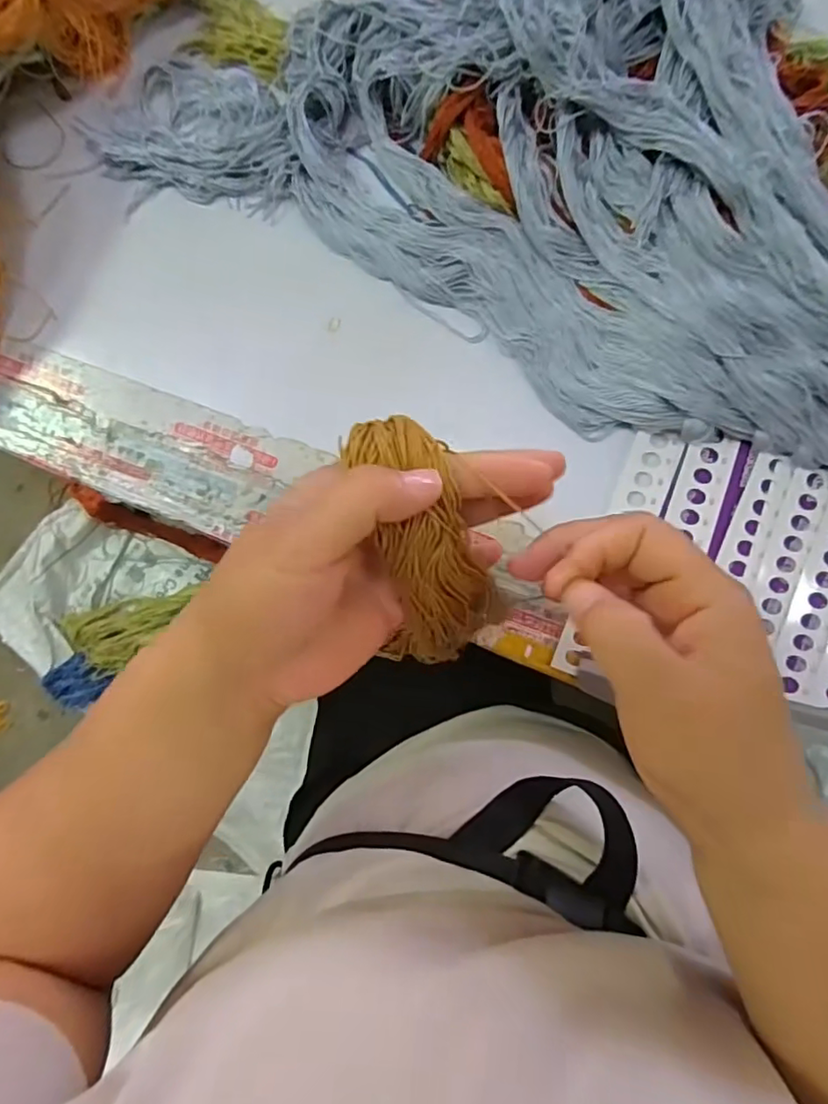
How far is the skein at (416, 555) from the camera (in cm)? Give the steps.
Edge pixels: (394, 416), (446, 661)
Actual span ≈ 10.2 cm
Span in the image = sqrt((446 - 394)^2 + (661 - 416)^2) = 250 px
Focal length ≈ 570 px
Distance = focal length * actual span / span in the image = 570 * 10.2 / 250 = 23.3 cm
